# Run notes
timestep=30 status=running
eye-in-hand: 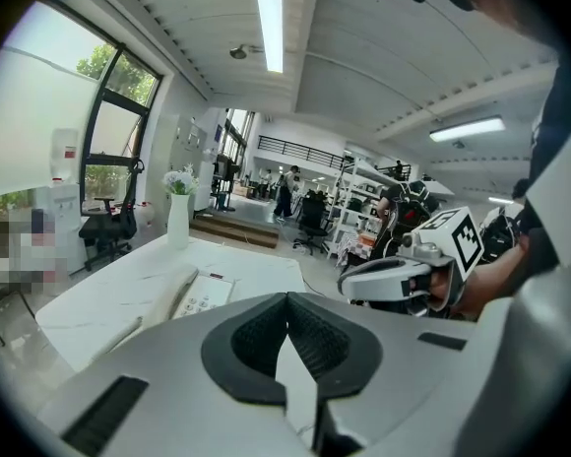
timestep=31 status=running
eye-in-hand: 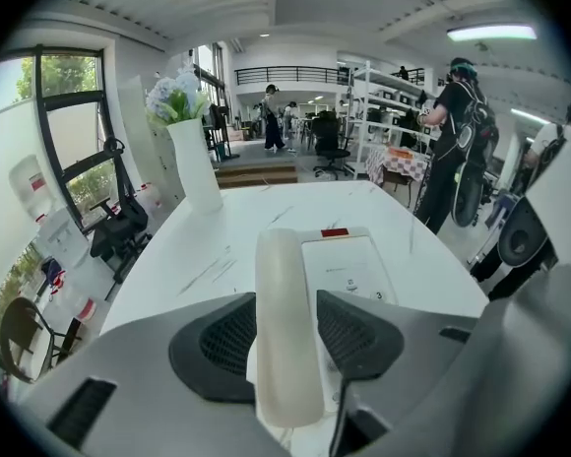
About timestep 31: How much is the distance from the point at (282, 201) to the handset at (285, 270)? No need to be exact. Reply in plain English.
I'd say 1 foot.
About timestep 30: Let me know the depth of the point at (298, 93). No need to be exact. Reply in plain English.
About 7 feet.
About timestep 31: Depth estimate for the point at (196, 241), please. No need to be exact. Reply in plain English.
The camera is 1 foot from the point at (196, 241).
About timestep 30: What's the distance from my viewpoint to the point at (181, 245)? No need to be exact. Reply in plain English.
I'd say 2 feet.
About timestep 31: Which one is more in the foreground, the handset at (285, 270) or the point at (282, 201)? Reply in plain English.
Closer: the handset at (285, 270)
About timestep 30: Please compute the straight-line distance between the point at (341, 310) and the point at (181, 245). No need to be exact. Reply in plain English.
About 2 feet.
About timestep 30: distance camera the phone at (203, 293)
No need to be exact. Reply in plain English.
Depth: 1 foot.
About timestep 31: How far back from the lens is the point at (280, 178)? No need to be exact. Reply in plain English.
Estimated at 8 feet.
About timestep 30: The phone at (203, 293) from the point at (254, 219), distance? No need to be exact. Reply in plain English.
About 11 feet apart.
